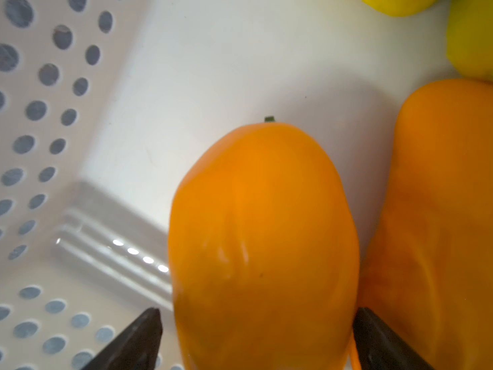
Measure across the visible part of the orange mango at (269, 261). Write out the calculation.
Actual span ≈ 7.0 cm
Edge pixels: (168, 261), (359, 261)
Span in pixels = 359 − 168 = 191 px
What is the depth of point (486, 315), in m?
0.08
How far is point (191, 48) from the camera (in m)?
0.12
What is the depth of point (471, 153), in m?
0.09
